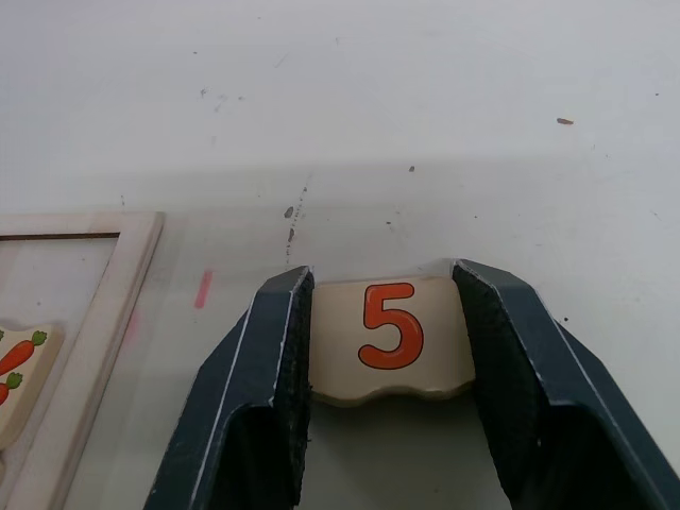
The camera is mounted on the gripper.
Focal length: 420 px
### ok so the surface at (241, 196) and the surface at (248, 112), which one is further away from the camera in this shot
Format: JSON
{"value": "surface at (248, 112)"}

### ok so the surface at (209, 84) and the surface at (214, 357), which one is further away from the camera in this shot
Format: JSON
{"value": "surface at (209, 84)"}

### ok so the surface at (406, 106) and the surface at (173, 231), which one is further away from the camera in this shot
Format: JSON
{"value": "surface at (406, 106)"}

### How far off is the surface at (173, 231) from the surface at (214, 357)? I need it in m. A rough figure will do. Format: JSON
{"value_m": 0.06}

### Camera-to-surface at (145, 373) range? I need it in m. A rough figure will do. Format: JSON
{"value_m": 0.09}

